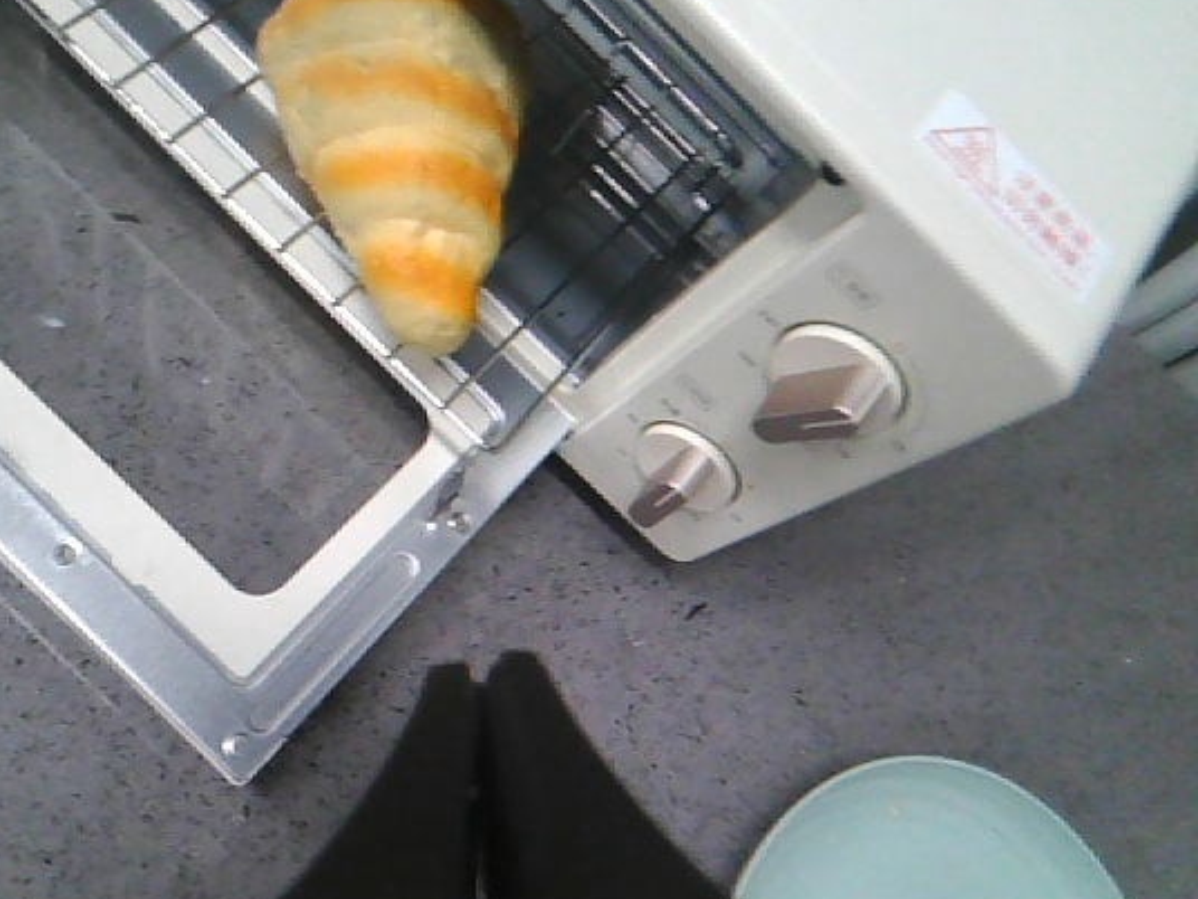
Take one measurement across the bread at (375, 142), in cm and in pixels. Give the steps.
Actual size: about 6.9 cm
Endpoints: (287, 142), (517, 142)
Size in the image = 517 - 287 = 230 px
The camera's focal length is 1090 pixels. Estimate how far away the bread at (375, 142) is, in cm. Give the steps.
Depth = focal length * actual size / size in the image = 1090 * 6.9 / 230 = 32.7 cm
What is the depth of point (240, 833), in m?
0.339
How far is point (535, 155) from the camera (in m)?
0.427
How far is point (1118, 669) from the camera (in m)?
0.495
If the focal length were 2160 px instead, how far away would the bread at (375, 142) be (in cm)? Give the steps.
Depth = focal length * actual size / size in the image = 2160 * 6.9 / 230 = 64.8 cm
